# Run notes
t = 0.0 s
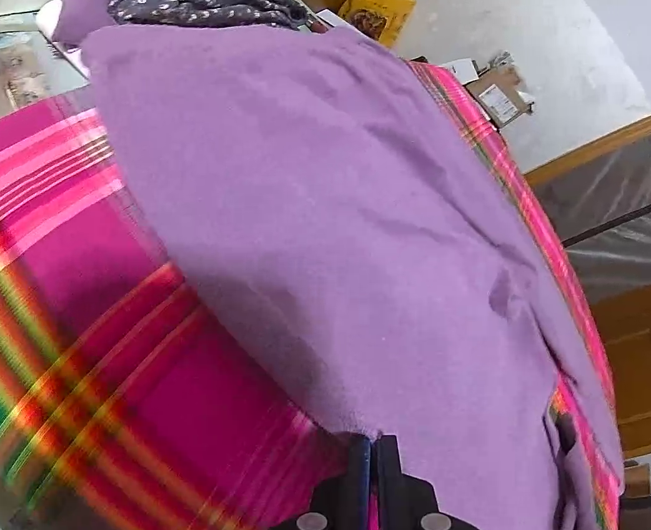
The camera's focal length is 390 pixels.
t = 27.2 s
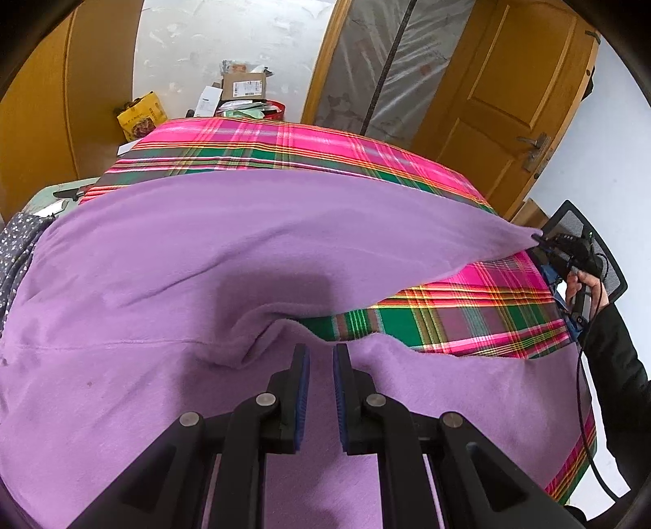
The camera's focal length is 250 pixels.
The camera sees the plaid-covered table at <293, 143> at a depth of 37.6 cm.
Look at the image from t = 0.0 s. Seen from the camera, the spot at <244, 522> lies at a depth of 9.9 cm.
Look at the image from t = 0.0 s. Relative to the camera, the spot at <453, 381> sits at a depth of 19.1 cm.
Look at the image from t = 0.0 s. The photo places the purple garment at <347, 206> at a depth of 19.2 cm.
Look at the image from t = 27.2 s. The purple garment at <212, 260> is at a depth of 17.3 cm.
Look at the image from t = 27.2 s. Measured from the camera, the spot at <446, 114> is 111.4 cm away.
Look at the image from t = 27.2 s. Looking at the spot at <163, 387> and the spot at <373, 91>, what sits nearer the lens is the spot at <163, 387>.
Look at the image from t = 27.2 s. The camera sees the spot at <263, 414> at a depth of 6.9 cm.
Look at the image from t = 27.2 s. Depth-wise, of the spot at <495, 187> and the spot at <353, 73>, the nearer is the spot at <495, 187>.
